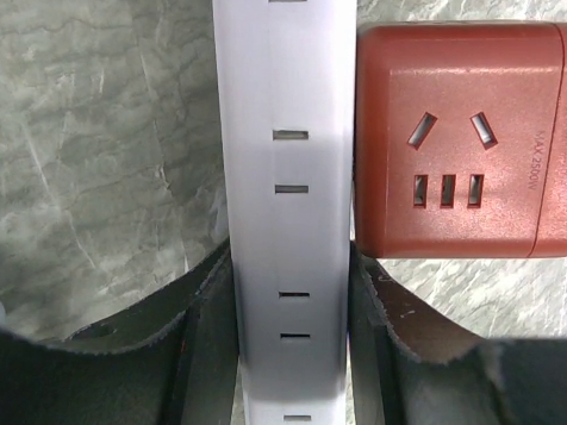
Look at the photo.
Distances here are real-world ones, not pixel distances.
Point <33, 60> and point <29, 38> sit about 6 millimeters from each other.
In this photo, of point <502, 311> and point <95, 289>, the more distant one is point <502, 311>.
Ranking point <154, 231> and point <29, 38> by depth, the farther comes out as point <154, 231>.
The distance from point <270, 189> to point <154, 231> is 80 millimeters.
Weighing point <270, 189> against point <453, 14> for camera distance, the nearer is point <270, 189>.
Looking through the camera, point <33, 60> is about 137 millimeters away.
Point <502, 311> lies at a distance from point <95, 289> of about 270 millimeters.
